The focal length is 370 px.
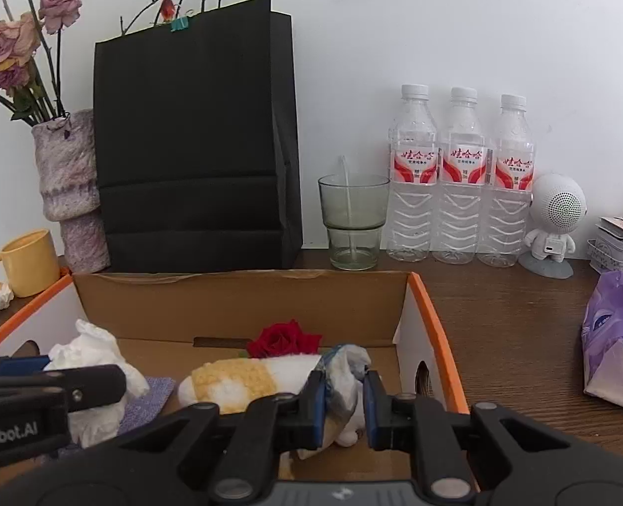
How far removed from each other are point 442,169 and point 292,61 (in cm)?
23.4

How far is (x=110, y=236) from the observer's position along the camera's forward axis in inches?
17.83

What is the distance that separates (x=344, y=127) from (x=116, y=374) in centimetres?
41.0

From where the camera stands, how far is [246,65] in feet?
1.148

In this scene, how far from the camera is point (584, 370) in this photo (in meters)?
0.229

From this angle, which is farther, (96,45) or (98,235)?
(98,235)

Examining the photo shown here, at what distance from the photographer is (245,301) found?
304 millimetres

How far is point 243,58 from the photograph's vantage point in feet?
1.141

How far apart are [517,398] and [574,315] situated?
0.171 m

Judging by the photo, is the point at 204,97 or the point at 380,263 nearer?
the point at 204,97

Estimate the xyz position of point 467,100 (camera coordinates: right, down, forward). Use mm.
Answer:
(185, -193, 398)

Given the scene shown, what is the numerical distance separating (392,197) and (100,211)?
419 millimetres

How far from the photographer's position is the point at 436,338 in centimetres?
19.5

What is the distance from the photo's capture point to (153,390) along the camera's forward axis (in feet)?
0.813

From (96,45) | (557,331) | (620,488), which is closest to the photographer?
(620,488)

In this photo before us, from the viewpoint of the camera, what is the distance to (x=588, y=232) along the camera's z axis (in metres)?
0.448

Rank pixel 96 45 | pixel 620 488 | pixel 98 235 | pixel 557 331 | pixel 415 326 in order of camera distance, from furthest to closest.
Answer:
1. pixel 98 235
2. pixel 96 45
3. pixel 557 331
4. pixel 415 326
5. pixel 620 488

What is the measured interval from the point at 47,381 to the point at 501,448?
6.03 inches

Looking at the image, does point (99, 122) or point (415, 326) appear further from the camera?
point (99, 122)

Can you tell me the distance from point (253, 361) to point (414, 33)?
43.2cm

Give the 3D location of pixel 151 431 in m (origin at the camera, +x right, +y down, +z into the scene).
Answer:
(-0.037, 0.039, 0.071)

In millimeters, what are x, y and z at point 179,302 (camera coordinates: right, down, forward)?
(-118, 42, 312)

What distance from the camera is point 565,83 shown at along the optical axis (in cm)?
38.3
